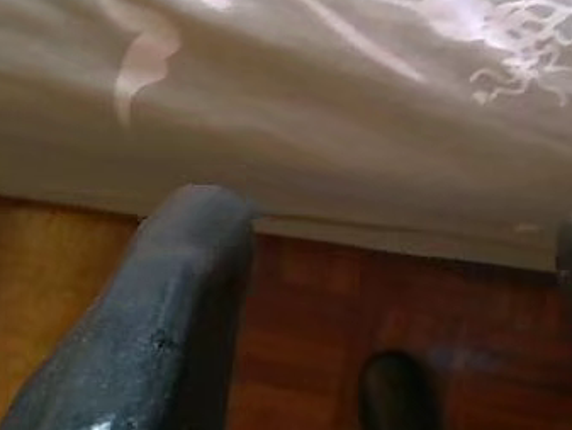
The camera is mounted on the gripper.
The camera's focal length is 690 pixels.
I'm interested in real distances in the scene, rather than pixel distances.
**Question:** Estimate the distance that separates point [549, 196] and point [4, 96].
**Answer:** About 255 millimeters

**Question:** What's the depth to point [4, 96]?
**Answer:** About 330 millimeters

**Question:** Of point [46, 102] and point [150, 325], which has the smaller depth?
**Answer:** Point [150, 325]

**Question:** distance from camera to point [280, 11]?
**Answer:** About 277 millimeters

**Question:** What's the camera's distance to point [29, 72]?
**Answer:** About 316 millimeters

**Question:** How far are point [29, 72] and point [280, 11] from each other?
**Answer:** About 121 millimeters

